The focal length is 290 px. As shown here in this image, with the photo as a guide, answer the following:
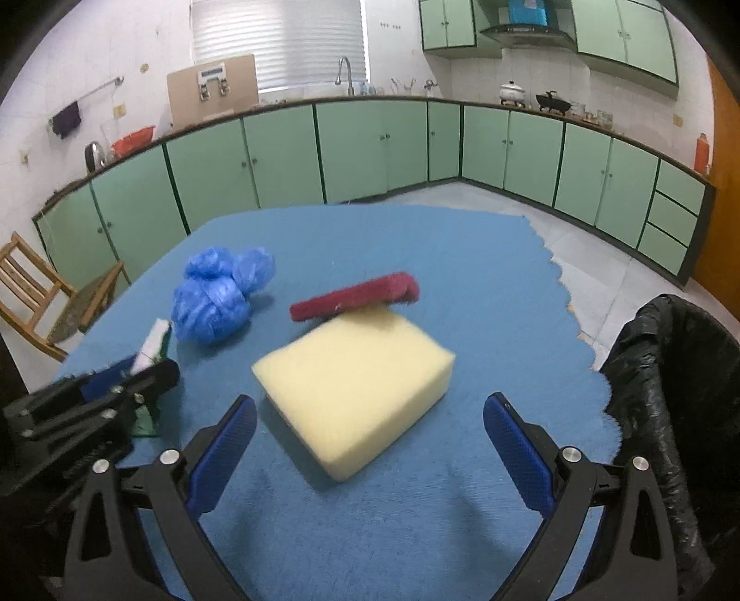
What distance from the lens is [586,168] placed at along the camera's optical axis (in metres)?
1.325

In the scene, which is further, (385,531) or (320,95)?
(320,95)

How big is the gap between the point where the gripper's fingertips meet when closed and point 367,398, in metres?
0.005

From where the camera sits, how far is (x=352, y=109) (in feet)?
4.738

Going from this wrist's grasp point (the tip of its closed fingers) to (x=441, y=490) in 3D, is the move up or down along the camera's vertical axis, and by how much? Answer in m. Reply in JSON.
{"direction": "down", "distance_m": 0.053}

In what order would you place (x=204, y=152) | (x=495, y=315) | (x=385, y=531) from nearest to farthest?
(x=385, y=531) → (x=495, y=315) → (x=204, y=152)

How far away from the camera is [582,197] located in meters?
1.471

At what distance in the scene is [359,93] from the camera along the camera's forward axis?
184.7cm

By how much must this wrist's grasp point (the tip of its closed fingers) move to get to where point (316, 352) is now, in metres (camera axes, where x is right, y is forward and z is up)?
(-0.032, 0.027, 0.015)

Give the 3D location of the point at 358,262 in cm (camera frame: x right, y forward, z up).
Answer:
(-1.3, 28.8, 5.2)

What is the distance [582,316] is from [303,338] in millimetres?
1173

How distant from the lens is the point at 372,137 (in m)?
1.639

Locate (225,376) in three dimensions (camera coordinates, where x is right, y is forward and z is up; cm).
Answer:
(-10.7, 18.5, -4.6)

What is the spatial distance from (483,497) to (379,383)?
0.271 ft

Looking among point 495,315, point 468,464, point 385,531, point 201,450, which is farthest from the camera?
point 495,315

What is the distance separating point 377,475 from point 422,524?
3.6 centimetres

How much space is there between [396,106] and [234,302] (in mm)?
2017

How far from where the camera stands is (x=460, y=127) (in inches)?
79.37

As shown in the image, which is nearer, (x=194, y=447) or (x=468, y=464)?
(x=194, y=447)

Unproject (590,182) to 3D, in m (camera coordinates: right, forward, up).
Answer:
(1.509, 1.351, 0.903)

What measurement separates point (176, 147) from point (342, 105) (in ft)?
3.275

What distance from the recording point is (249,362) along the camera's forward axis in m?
0.195

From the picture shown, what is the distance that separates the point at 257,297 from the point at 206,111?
1662mm

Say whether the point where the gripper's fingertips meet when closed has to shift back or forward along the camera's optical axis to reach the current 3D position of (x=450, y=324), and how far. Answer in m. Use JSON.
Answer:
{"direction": "forward", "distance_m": 0.081}

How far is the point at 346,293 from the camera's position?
175 mm

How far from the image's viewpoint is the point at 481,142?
1.948 metres

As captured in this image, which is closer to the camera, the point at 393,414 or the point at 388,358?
the point at 393,414
